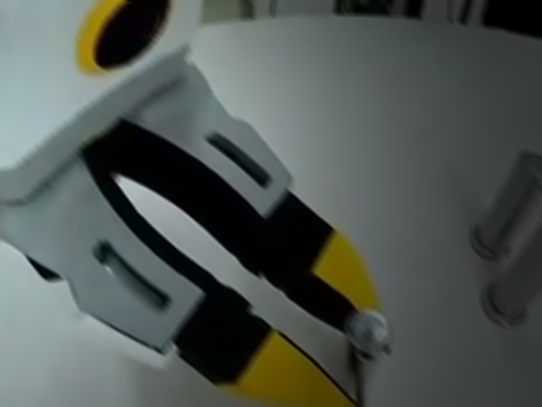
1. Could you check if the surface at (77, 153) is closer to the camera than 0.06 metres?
No.
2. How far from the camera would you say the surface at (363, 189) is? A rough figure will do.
Approx. 0.23 metres.
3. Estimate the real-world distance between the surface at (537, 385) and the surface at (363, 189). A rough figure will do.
Approx. 0.15 metres.
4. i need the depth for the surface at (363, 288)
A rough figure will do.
Approx. 0.13 metres.
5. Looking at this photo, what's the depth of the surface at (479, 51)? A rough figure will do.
Approx. 0.39 metres.
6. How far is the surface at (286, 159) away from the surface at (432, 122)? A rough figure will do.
Approx. 0.12 metres.
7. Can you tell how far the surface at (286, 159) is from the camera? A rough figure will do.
Approx. 0.25 metres.
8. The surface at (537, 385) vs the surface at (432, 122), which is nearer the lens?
The surface at (537, 385).
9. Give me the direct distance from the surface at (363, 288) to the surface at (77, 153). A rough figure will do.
Approx. 0.10 metres.
